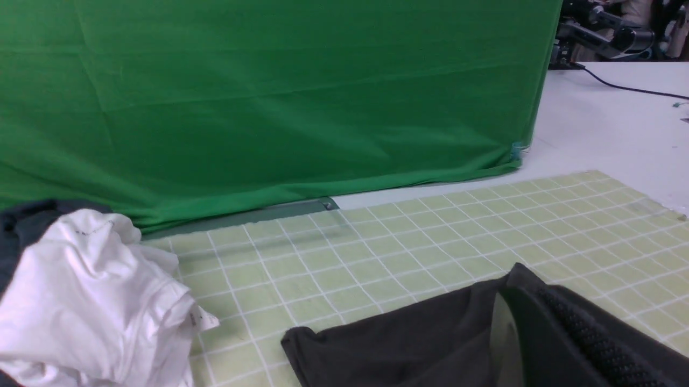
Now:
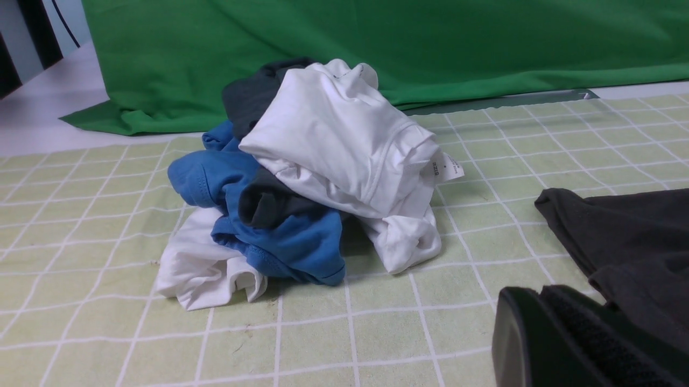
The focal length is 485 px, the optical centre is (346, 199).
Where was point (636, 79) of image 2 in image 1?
[366, 189]
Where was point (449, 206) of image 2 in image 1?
[208, 353]
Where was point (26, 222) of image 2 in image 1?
out of view
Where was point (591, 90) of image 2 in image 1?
[333, 199]
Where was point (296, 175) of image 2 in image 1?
[40, 374]
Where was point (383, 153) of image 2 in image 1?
[136, 327]
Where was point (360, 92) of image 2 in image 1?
[111, 259]
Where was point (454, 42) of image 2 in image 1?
[213, 163]
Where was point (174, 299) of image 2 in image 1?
out of view
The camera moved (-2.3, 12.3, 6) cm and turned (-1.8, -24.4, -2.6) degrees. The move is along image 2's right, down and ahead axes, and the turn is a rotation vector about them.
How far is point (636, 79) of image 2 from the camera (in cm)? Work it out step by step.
Same point in image 1: (366, 189)
Lens distortion: small
Without the rotation = (366, 189) rotated by (1.8, 24.4, 2.6) degrees = (592, 178)
Disparity in y = 178 - 79 = 99 px
Pixels from centre = 178 - 199 = -21 px
Depth = (focal length * move down - pixels from centre * move ahead) / disparity = (485 * 12.3 - (-21) * 6) / 99 = (5965.5 - (-126)) / 99 = 6091.5 / 99 = 61.5 cm
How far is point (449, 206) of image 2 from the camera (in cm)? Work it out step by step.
Same point in image 1: (208, 353)
Lens distortion: small
Without the rotation = (208, 353) rotated by (1.8, 24.4, 2.6) degrees = (413, 330)
Disparity in y = 330 - 206 = 124 px
Pixels from centre = 330 - 199 = 131 px
Depth = (focal length * move down - pixels from centre * move ahead) / disparity = (485 * 12.3 - 131 * 6) / 124 = (5965.5 - 786) / 124 = 5179.5 / 124 = 41.8 cm
